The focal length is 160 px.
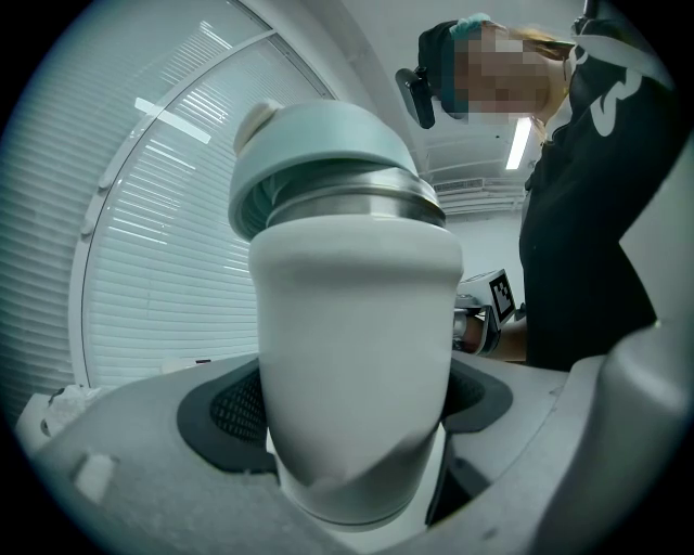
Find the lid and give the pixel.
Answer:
[324,151]

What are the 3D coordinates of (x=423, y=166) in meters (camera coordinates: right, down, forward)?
(1.301, -1.910, 2.377)

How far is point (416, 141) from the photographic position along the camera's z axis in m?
1.972

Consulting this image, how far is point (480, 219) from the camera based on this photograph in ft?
8.629

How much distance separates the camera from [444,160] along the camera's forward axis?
225.2 centimetres

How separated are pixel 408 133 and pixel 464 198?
57.17 inches

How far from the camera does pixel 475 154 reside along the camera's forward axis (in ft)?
6.354

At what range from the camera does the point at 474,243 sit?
2610 mm

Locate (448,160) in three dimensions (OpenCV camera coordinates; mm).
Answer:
(1738, -2009, 2231)

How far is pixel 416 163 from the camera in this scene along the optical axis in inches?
94.09

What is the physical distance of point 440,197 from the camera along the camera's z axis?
2525 millimetres

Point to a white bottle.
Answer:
[352, 369]

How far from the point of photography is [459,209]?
2.511 metres
